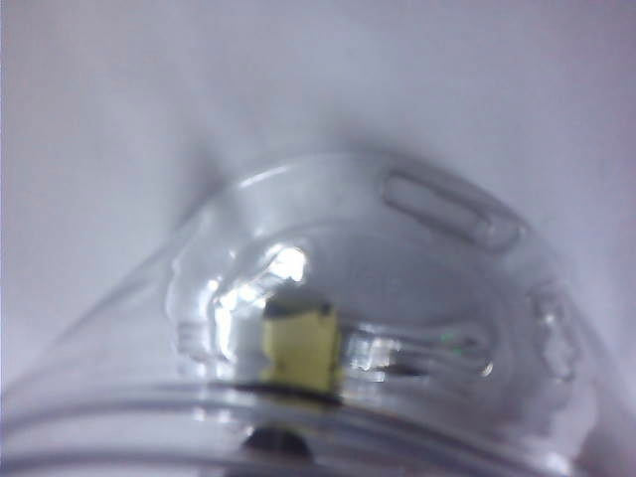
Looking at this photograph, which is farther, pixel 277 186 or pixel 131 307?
pixel 131 307

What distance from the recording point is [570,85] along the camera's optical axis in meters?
0.070

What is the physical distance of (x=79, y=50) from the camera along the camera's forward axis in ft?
0.271

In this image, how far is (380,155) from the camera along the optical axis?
82mm

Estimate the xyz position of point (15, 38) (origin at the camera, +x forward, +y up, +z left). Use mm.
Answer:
(84, 38, 58)

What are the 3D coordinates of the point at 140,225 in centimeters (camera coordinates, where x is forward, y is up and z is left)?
(9.8, 0.3, 4.0)

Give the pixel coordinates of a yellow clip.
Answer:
(302, 343)

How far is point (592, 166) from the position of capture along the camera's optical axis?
7.5 cm

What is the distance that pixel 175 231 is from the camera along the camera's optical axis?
0.320 ft

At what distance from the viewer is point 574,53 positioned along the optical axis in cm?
6.8

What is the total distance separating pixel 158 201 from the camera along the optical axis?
94mm

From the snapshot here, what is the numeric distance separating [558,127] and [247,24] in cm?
5.4

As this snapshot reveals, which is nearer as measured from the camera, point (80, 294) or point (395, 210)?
point (395, 210)

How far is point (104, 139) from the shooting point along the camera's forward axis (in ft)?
0.296

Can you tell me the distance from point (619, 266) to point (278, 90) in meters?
0.069

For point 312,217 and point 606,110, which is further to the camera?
point 312,217
